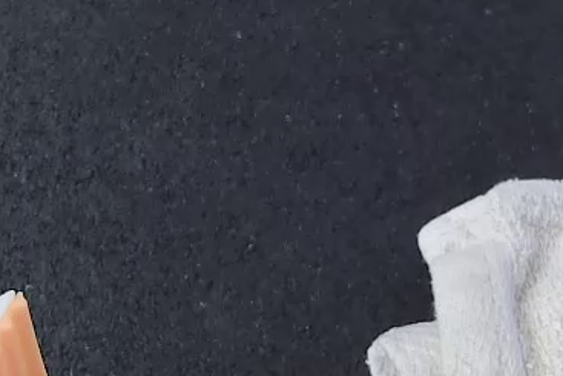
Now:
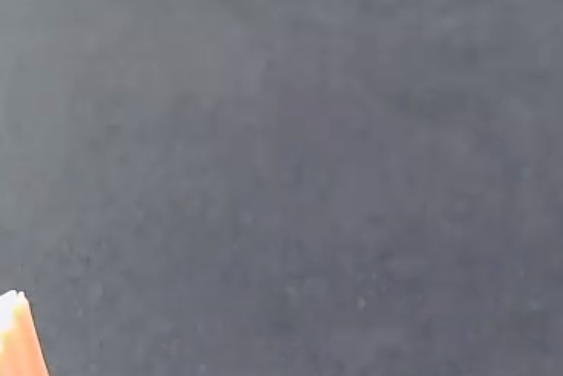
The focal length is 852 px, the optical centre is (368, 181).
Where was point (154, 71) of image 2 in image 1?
out of view
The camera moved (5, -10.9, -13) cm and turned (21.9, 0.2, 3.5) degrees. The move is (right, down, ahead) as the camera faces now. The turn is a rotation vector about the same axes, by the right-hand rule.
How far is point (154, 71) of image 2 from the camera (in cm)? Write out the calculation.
Match in image 1: out of view, so can't triangulate
Depth ≈ 55.8 cm
